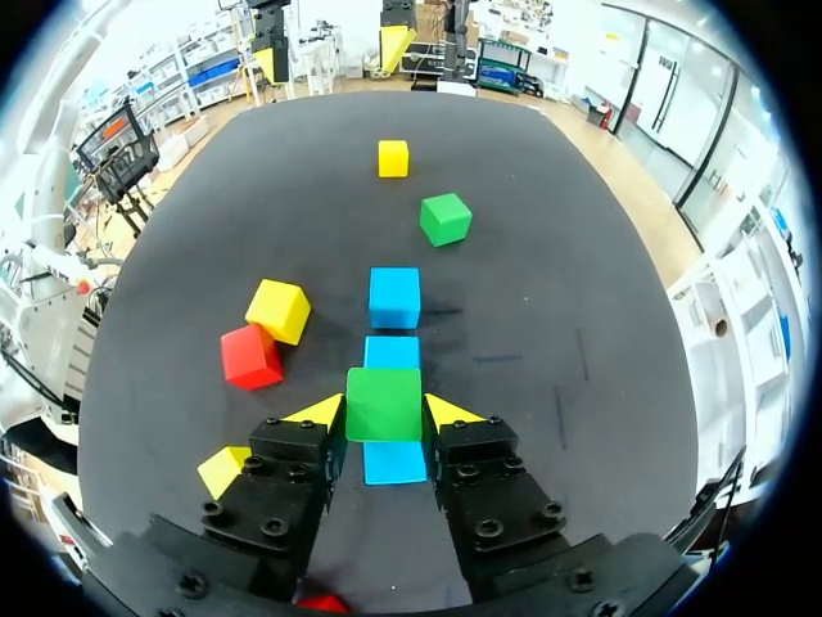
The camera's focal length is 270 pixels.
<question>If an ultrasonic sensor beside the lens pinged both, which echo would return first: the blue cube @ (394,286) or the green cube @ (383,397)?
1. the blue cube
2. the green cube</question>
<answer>2.</answer>
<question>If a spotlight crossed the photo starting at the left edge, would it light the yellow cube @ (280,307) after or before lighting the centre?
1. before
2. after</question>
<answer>1.</answer>
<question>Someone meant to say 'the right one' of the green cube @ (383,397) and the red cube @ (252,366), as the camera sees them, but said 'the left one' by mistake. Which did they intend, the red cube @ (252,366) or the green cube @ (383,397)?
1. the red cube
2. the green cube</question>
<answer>2.</answer>
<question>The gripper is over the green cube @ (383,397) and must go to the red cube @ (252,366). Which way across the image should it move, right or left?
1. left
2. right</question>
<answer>1.</answer>
